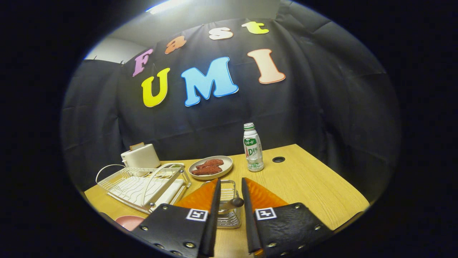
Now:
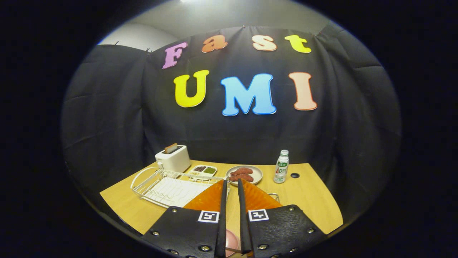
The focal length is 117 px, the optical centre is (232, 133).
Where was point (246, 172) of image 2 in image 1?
[214, 164]
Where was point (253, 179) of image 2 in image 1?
[222, 170]
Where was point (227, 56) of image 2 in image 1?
[186, 52]
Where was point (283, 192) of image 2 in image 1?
[263, 182]
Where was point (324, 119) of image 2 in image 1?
[298, 89]
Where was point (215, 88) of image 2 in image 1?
[177, 82]
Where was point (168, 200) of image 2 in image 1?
[124, 195]
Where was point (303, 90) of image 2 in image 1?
[266, 64]
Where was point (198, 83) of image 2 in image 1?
[161, 81]
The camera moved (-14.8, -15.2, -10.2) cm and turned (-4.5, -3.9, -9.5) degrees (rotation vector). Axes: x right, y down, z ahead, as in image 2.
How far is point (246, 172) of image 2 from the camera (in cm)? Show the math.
In image 1: (214, 164)
Lens distortion: too large to triangulate
Estimated depth ≈ 64.4 cm
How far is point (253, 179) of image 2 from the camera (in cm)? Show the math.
In image 1: (222, 170)
Lens distortion: too large to triangulate
Estimated depth ≈ 57.5 cm
